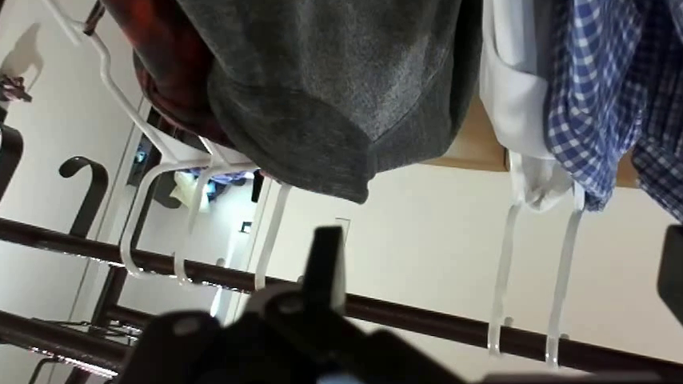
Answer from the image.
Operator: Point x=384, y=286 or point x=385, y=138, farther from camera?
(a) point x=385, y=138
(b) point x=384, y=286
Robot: b
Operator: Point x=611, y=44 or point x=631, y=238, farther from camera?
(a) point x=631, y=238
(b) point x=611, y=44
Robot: a
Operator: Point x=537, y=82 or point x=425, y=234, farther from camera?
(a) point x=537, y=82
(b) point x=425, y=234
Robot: b
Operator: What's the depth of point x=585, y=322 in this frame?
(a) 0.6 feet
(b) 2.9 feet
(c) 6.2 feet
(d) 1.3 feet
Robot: c
